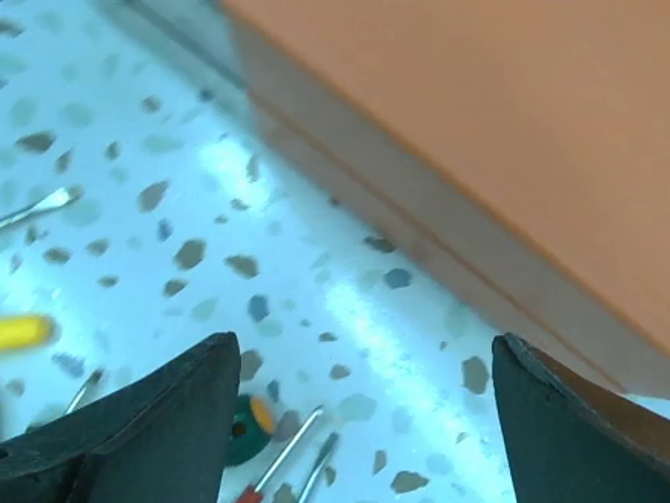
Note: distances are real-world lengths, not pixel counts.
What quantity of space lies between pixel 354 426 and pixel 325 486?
0.04 meters

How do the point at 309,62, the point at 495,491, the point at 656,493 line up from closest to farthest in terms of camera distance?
the point at 656,493 < the point at 309,62 < the point at 495,491

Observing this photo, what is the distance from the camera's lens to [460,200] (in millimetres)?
222

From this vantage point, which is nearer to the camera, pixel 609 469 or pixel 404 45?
pixel 609 469

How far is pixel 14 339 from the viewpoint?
32.7cm

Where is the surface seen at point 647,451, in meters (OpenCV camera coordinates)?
(0.040, 0.025, 0.074)

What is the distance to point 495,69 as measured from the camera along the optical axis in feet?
0.71

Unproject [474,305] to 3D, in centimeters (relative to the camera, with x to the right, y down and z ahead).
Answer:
(7.9, 3.1, 33.9)

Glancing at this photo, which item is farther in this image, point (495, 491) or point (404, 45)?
point (495, 491)

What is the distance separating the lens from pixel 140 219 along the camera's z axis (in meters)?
0.35

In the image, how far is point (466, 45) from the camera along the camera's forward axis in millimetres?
218

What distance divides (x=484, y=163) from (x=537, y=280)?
5.6cm

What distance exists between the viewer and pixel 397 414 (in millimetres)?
338

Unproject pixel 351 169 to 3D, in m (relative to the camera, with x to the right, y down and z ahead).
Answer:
(0.008, -0.038, 0.284)

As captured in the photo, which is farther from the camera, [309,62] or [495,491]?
[495,491]

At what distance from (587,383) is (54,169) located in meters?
0.33

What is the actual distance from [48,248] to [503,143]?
10.35 inches

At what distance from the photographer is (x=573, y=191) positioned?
8.24 inches

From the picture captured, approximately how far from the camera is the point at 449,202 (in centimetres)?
23.1

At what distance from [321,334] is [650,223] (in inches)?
7.49

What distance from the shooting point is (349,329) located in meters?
0.34

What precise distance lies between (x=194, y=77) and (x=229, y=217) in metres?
0.09

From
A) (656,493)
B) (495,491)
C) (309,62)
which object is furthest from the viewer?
(495,491)
